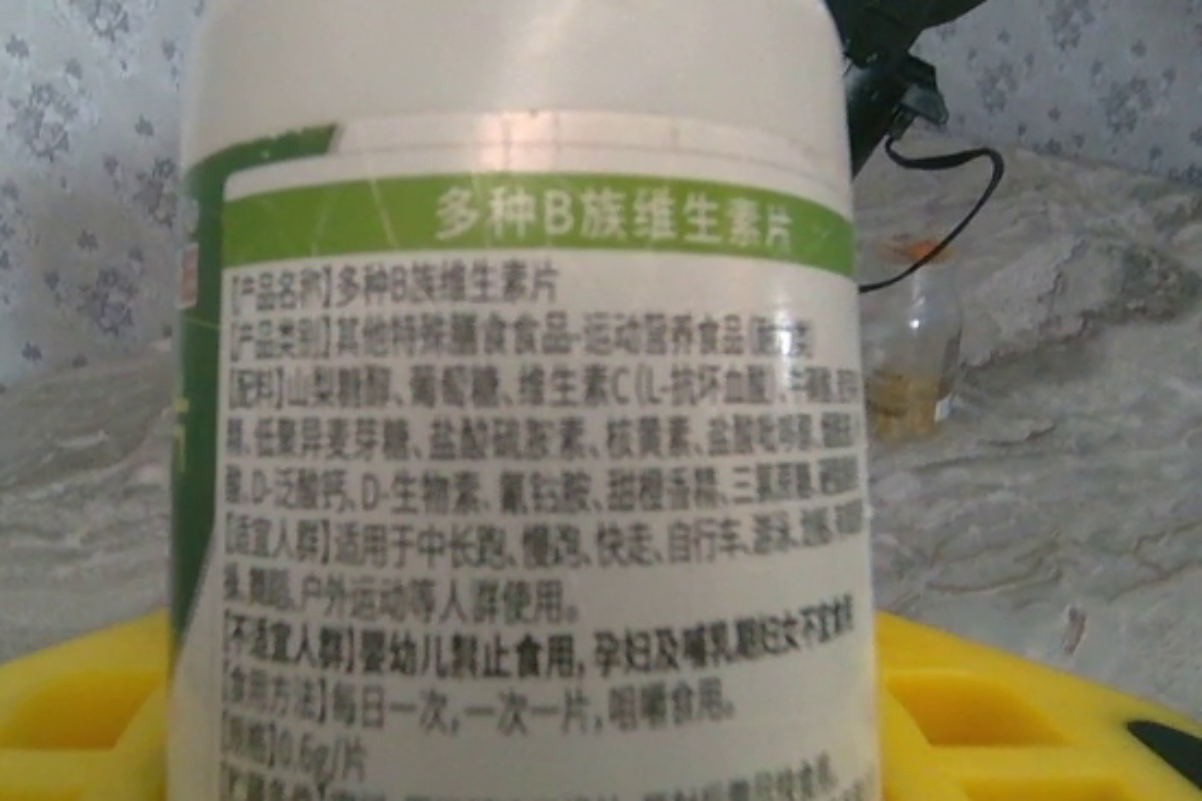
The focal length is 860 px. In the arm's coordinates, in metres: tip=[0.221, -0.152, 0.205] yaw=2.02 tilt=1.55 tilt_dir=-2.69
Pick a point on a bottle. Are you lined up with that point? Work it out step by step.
Bottle: at (526, 332)
Where the gripper would land if lowered straight down: below the picture
Offset right in the picture ≈ 0.006 m
Offset up in the picture ≈ -0.029 m, ignoring height (the point only appears above the landing spot because of the viewpoint)
Picture right, in the arm's axes = (cos(yaw), sin(yaw)) = (cos(2.02), sin(2.02)) = (-0.434, 0.901)
Picture up, in the arm's axes = (-sin(yaw), cos(yaw)) = (-0.901, -0.434)
Move = offset right × picture right + offset up × picture up = 0.006 × (-0.434, 0.901) + (-0.029) × (-0.901, -0.434) = (0.024, 0.018) m
Target = tip + move = (0.221, -0.152) + (0.024, 0.018) = (0.245, -0.134) m
Distance to move = √(0.024² + 0.018²) = 0.030 m
Lined up (within 0.02 m)? 0.030 ≥ 0.02, so no
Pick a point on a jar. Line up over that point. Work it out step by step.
Jar: at (908, 343)
Where the gripper would land if lowered straight down: below the picture
Offset right in the picture ≈ 0.161 m
Offset up in the picture ≈ 0.276 m
Picture right, in the arm's axes = (cos(yaw), sin(yaw)) = (cos(2.02), sin(2.02)) = (-0.434, 0.901)
Picture up, in the arm's axes = (-sin(yaw), cos(yaw)) = (-0.901, -0.434)
Move = offset right × picture right + offset up × picture up = 0.161 × (-0.434, 0.901) + 0.276 × (-0.901, -0.434) = (-0.319, 0.025) m
Target = tip + move = (0.221, -0.152) + (-0.319, 0.025) = (-0.098, -0.127) m
Distance to move = √((-0.319)² + 0.025²) = 0.320 m
Lined up before moving (within 0.02 m)? 0.320 ≥ 0.02, so no
